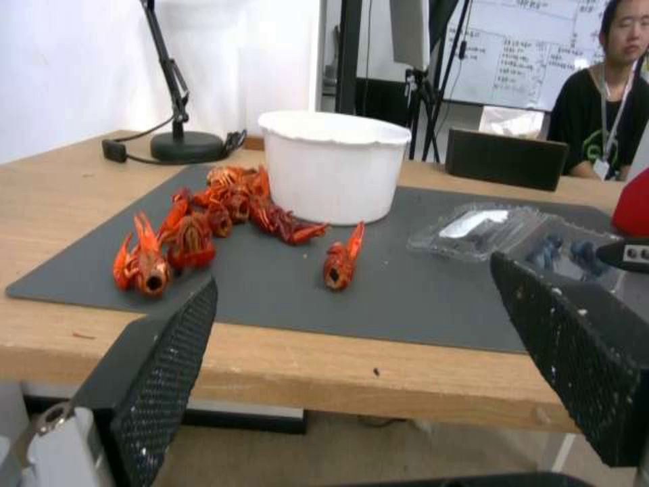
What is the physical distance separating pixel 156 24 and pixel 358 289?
0.64m

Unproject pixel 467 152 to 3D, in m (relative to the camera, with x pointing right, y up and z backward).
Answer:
(0.314, 0.155, -0.717)

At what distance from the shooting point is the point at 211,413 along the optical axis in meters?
1.13

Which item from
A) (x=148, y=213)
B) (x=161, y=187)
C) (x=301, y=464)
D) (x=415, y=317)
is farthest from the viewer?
(x=301, y=464)

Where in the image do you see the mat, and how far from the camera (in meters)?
(378, 297), 0.316 meters

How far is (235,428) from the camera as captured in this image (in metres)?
1.13

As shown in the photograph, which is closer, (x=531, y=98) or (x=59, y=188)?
(x=59, y=188)

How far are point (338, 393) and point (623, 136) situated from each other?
86.13 inches

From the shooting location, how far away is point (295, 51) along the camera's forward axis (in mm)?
720

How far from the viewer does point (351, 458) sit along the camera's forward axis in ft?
3.56

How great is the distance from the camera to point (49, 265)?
31.4cm

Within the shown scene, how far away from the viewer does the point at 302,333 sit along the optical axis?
268 millimetres

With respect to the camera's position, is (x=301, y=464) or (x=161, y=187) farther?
(x=301, y=464)

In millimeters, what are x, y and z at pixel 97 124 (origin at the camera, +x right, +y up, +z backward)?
(-577, 235, -831)

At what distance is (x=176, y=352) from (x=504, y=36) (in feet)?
9.08

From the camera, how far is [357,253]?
1.191 ft

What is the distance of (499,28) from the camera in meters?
2.25

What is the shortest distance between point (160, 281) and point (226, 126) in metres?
0.60
